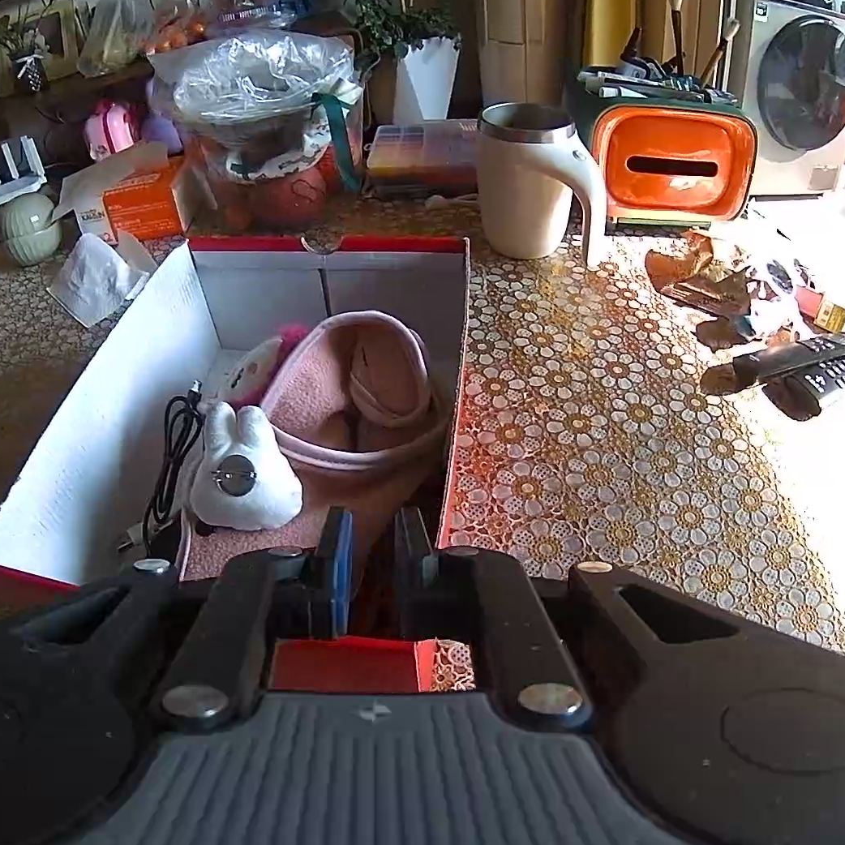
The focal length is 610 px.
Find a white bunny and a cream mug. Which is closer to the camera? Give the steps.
White bunny: at (246, 486), depth: about 24.8 cm
Cream mug: at (534, 160), depth: about 46.5 cm
Compare the depths: 24.8 < 46.5
Closer: white bunny
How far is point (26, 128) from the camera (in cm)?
166.6
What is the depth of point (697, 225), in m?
0.541
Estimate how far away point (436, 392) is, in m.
0.305
